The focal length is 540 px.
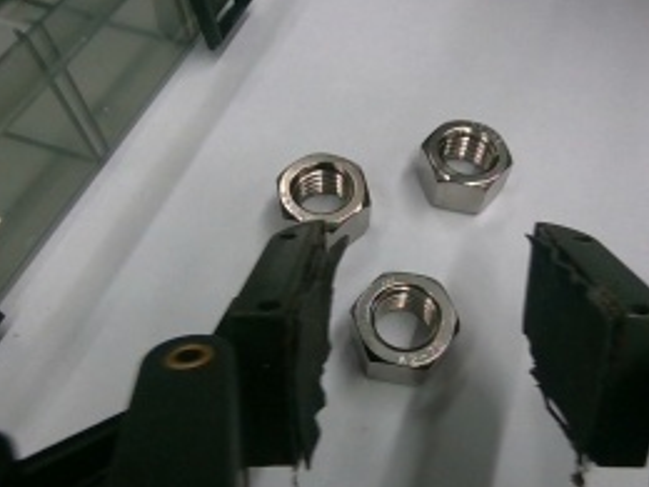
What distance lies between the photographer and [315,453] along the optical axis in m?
0.109

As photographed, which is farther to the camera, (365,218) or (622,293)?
(365,218)

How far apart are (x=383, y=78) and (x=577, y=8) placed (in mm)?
76

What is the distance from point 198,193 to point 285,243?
0.057 m

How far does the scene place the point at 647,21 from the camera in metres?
0.173

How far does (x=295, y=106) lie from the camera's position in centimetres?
15.7

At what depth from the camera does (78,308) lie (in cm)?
12.8

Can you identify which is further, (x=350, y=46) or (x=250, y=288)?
(x=350, y=46)

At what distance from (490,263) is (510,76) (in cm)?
6.6

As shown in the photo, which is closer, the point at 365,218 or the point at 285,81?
the point at 365,218

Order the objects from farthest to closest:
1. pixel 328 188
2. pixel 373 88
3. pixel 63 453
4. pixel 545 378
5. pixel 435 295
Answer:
pixel 373 88 → pixel 328 188 → pixel 435 295 → pixel 545 378 → pixel 63 453

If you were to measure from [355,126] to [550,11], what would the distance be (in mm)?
84

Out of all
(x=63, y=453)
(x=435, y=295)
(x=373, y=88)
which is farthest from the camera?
(x=373, y=88)

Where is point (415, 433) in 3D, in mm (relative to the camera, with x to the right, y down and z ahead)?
(19, 39, 110)

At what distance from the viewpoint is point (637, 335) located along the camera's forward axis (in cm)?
6.5

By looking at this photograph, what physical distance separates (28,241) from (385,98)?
98 millimetres

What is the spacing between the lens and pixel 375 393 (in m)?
0.115

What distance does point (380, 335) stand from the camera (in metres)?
0.110

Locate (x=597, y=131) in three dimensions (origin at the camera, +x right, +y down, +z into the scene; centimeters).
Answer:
(7.9, -3.2, 14.9)

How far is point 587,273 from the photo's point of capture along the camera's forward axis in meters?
0.075

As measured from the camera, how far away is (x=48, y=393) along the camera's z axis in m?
0.118

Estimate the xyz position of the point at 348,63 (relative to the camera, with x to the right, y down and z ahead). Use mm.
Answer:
(8, -55, 165)

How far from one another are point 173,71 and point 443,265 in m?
0.097
